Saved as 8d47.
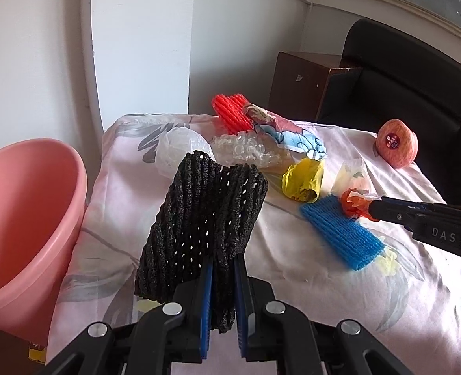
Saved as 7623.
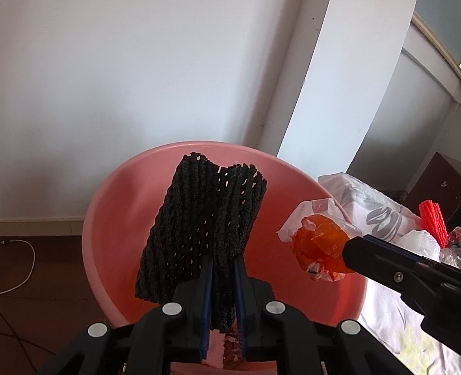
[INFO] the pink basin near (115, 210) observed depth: 7.2 in
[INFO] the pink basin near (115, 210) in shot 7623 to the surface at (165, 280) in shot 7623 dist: 3.6 in
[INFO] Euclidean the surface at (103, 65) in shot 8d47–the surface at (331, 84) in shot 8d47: 25.0 in
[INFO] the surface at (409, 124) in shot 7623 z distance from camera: 38.4 in
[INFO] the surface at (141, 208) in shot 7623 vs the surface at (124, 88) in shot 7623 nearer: the surface at (141, 208) in shot 7623
